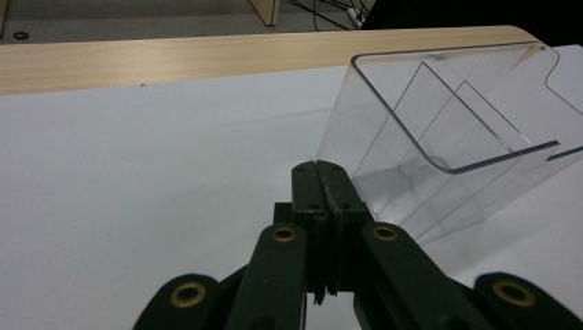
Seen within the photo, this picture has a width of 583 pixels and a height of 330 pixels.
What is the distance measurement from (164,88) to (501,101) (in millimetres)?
237

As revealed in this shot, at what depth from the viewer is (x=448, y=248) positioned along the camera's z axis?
0.634 ft

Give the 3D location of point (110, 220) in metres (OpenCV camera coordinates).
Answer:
(-0.100, 0.031, 0.165)

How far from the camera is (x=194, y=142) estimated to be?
21.0 cm

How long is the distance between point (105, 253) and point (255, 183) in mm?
91

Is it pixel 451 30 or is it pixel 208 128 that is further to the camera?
pixel 451 30

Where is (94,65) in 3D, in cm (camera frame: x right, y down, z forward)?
(-17.8, -9.0, 26.8)

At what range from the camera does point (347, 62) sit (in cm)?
35.1

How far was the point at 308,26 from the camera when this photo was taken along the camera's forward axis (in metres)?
1.61

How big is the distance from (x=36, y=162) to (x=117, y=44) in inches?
6.54

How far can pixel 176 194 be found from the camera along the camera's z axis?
18.2 cm

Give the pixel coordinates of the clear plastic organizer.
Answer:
(440, 131)

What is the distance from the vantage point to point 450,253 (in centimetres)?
19.1

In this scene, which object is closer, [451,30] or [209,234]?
[209,234]

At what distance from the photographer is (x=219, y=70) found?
0.971 ft

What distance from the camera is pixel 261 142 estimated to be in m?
0.22

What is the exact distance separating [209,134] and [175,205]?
0.06 meters

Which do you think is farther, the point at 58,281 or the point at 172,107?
the point at 172,107
